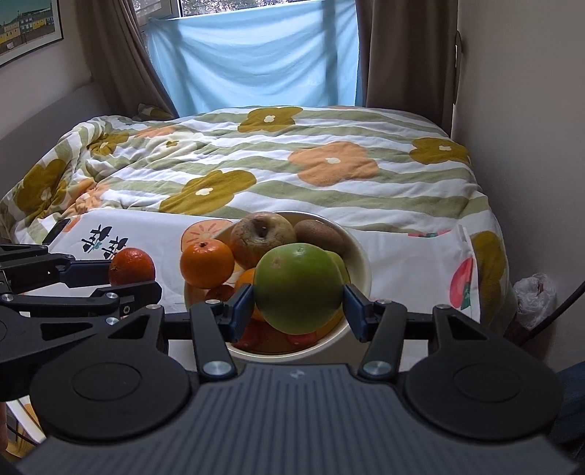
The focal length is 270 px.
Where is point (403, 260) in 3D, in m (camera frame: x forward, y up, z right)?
(0.320, -0.045, 0.134)

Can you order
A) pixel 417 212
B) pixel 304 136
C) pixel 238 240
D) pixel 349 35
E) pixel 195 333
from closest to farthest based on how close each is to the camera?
pixel 195 333, pixel 238 240, pixel 417 212, pixel 304 136, pixel 349 35

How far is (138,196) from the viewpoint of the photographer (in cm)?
84.0

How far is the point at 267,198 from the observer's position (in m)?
0.726

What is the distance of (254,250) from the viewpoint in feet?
0.900

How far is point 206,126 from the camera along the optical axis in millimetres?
1192

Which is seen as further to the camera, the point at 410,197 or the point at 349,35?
the point at 349,35

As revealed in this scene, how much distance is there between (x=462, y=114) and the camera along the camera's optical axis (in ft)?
3.432

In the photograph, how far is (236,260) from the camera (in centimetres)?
28.3

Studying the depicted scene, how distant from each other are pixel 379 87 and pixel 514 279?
108.2 centimetres

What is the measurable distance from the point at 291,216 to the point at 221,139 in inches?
34.19

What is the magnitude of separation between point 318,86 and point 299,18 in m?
0.427

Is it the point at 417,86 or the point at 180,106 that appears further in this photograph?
the point at 180,106

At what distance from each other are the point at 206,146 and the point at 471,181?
0.982 m

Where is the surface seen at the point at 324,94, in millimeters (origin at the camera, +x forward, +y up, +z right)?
(1454, 755, 167)

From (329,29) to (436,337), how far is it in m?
1.574

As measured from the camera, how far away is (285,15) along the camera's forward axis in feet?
3.822

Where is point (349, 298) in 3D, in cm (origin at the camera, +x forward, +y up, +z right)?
(11.8, -3.3, 2.4)

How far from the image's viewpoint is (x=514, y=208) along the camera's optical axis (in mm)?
701

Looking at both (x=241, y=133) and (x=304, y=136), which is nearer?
(x=304, y=136)

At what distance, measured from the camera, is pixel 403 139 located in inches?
37.34

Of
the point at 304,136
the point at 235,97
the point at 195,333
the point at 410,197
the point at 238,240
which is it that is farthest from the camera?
the point at 235,97

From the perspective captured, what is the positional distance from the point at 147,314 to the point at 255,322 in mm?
173
